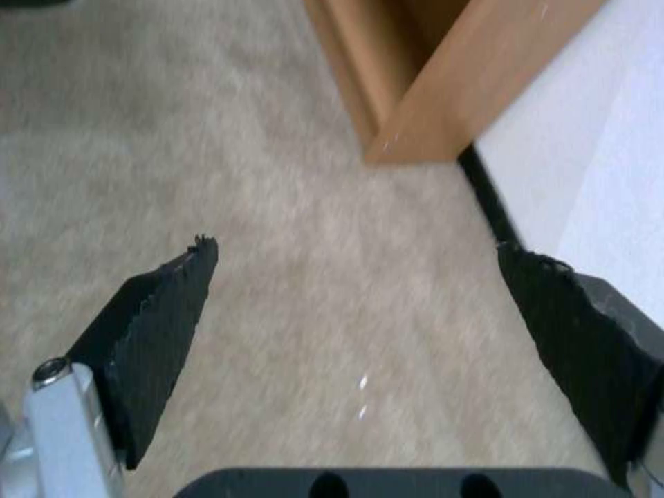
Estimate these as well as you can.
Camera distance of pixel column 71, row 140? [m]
approx. 0.341m
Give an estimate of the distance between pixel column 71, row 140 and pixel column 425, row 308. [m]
approx. 0.483m
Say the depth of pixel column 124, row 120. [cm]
approx. 38.0cm
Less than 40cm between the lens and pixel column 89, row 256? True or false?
true
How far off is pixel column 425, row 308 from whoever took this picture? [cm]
approx. 53.4cm
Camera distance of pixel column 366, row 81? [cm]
approx. 60.5cm
